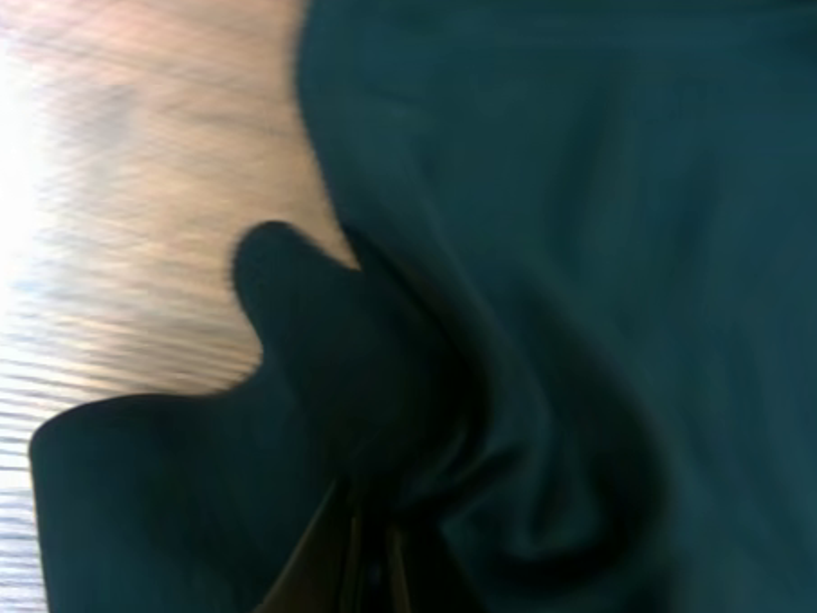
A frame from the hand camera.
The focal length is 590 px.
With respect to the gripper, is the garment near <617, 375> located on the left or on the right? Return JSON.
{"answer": "right"}
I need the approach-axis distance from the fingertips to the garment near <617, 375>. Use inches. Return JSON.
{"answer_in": 2.6}
